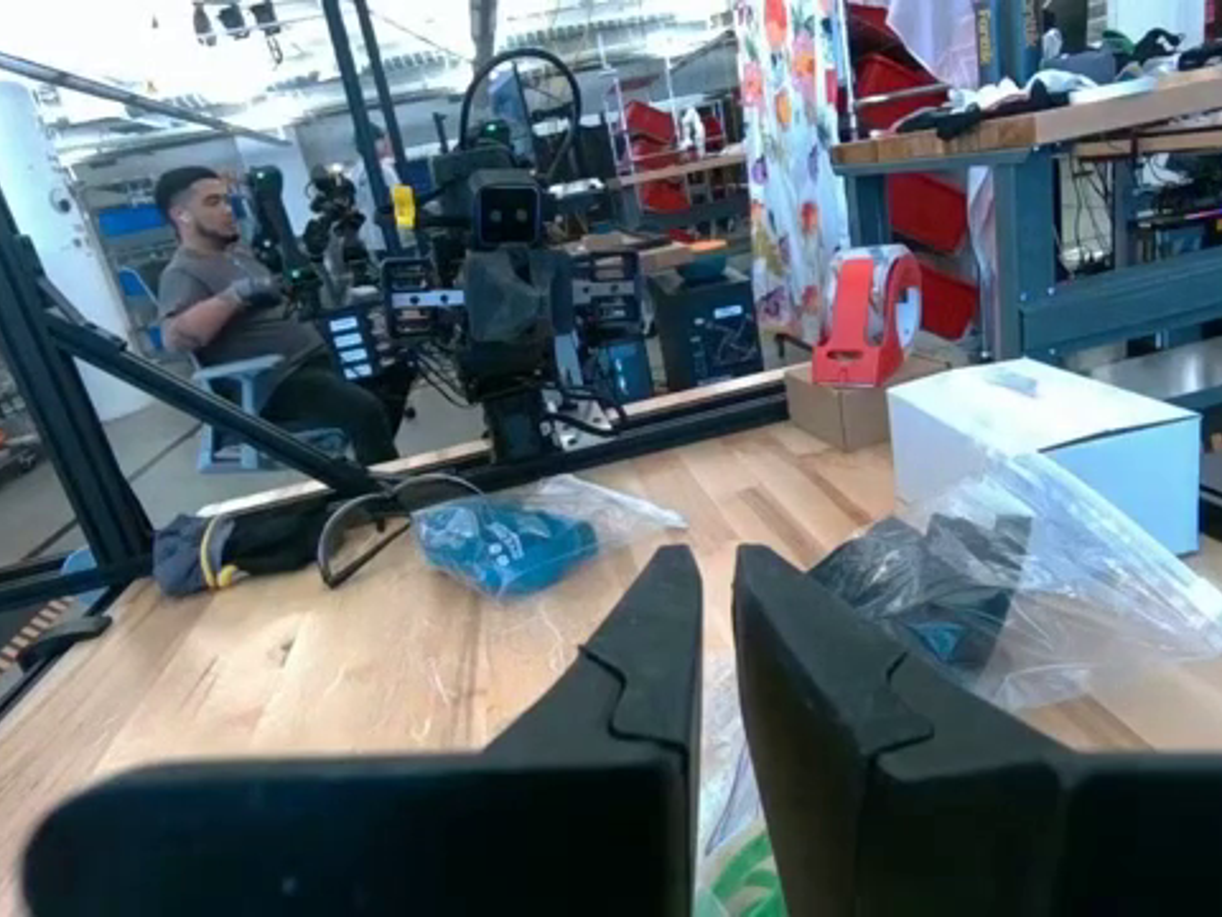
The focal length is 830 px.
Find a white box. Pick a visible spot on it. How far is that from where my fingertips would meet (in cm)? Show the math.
Where the fingertips would meet: pixel (728, 597), depth ≈ 10.9 cm
White box: pixel (1014, 406), depth ≈ 47.3 cm
Ahead = object depth - fingertip depth = 47.3 - 10.9 = 36.4 cm
Right of the fingertips ≈ 19.9 cm
Down from the fingertips ≈ -4.7 cm
Distance = √(ahead² + right² + down²) = √(36.4² + 19.9² + (-4.7)²) = 41.7 cm
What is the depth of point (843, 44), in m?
2.644
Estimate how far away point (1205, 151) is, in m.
2.960
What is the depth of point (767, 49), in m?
3.163
